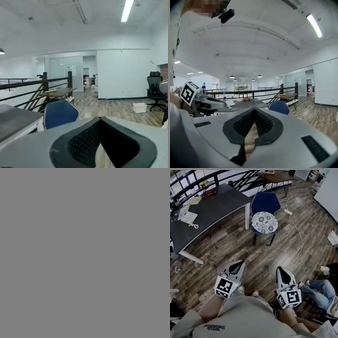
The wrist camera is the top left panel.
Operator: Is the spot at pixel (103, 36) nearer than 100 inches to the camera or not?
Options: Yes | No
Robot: No
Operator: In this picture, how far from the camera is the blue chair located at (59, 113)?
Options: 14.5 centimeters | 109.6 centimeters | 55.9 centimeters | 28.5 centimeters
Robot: 109.6 centimeters
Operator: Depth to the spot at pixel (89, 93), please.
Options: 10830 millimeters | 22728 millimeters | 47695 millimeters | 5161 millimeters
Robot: 5161 millimeters
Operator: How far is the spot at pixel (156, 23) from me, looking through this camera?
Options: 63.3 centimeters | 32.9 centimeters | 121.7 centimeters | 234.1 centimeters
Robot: 234.1 centimeters
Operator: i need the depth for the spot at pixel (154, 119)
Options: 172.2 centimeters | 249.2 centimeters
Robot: 172.2 centimeters
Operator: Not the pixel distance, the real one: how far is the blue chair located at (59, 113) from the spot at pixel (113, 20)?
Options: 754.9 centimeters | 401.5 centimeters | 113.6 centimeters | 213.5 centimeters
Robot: 401.5 centimeters
